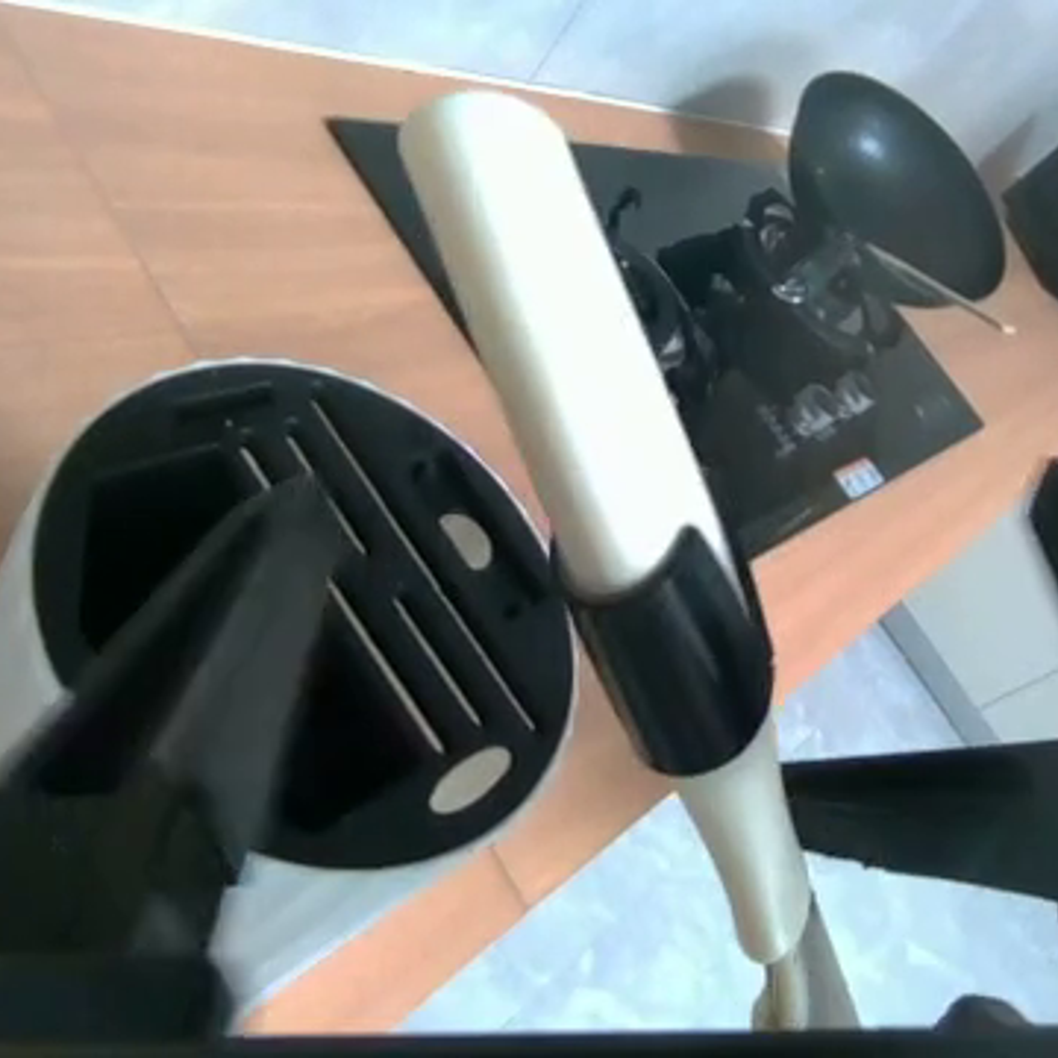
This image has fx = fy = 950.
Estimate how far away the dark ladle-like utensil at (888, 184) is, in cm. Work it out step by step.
True size ≈ 28.8 cm
Edges: (800, 106), (998, 281)
Apparent size = √((998 - 800)² + (281 - 106)²) = 264 px
Distance = focal length × true size / apparent size = 950 × 28.8 / 264 = 103.6 cm
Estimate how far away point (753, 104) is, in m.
1.064
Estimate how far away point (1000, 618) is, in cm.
190.0
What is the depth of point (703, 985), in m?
1.425
